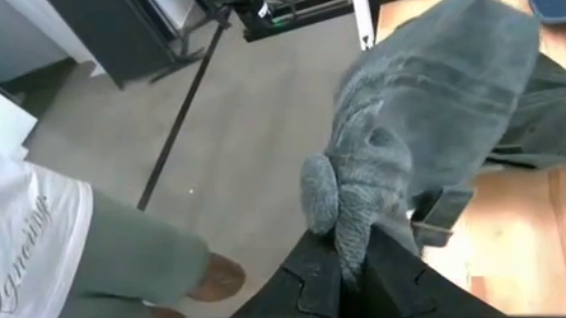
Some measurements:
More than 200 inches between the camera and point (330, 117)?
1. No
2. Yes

1

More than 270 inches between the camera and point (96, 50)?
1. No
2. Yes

1

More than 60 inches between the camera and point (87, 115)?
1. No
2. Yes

2

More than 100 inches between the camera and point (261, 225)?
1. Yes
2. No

2

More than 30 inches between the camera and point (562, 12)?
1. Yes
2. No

2

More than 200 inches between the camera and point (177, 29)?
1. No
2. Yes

1

